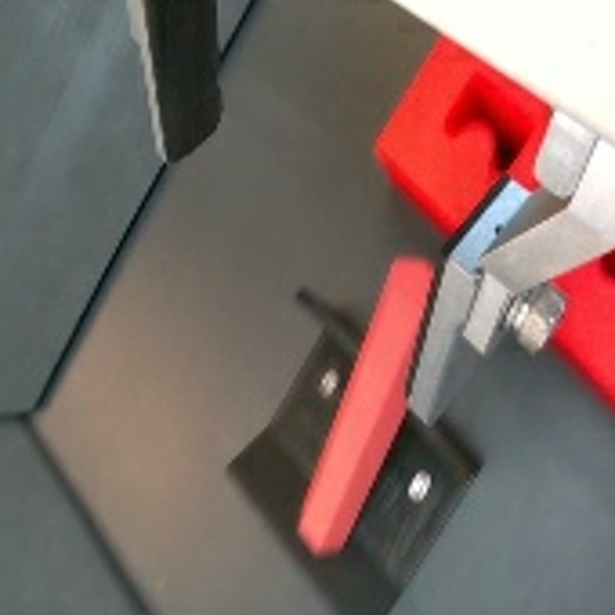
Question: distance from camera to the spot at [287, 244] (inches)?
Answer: The camera sees the spot at [287, 244] at a depth of 16.0 inches.

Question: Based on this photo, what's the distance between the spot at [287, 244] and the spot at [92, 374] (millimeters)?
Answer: The distance of the spot at [287, 244] from the spot at [92, 374] is about 185 millimeters.

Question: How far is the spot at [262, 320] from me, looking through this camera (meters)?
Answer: Measured from the camera, the spot at [262, 320] is 0.407 meters away.

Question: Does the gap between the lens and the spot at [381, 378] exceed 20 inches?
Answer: No

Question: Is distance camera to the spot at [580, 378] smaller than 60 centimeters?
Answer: Yes

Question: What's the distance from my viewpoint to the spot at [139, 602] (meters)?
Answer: The z-distance from the camera to the spot at [139, 602] is 0.417 meters.

